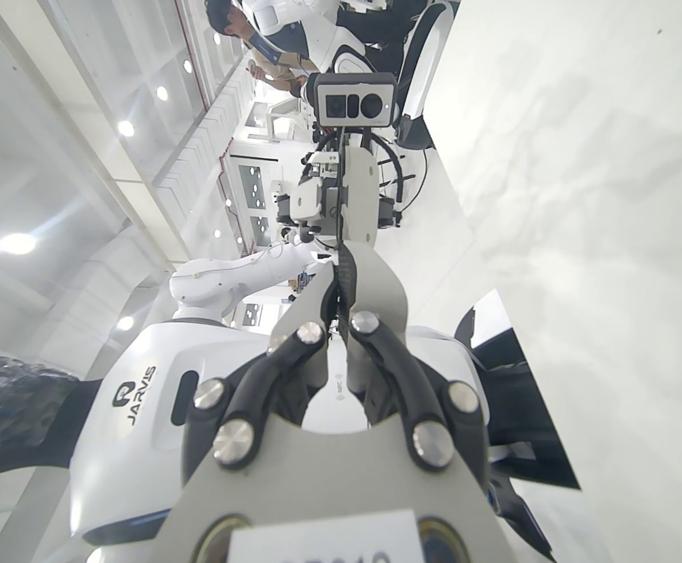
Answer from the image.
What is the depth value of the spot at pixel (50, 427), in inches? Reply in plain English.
The range from the camera to the spot at pixel (50, 427) is 15.6 inches.
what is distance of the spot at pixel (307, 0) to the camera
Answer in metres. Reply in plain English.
The camera is separated from the spot at pixel (307, 0) by 1.085 metres.
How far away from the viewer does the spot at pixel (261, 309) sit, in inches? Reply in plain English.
From where the picture was taken, the spot at pixel (261, 309) is about 218.5 inches away.
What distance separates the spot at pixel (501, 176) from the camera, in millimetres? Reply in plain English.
In this image, the depth of the spot at pixel (501, 176) is roughly 266 millimetres.
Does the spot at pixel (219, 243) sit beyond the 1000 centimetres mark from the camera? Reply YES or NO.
NO.
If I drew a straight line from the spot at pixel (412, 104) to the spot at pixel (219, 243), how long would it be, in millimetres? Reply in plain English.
The estimated distance from the spot at pixel (219, 243) to the spot at pixel (412, 104) is 5711 millimetres.
